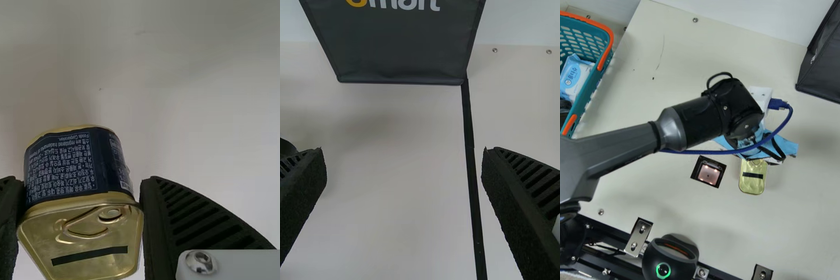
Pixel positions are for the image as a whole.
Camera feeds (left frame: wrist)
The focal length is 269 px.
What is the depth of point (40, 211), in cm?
11.0
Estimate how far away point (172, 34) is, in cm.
17.8
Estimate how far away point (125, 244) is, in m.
0.126
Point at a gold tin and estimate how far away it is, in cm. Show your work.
Location: (80, 240)
Edges: (25, 206), (139, 206)
Span in pixels = 139 - 25 = 114 px
Real span ≈ 4.8 cm
Depth = focal length × real span / span in pixels = 269 × 4.8 / 114 = 11.3 cm
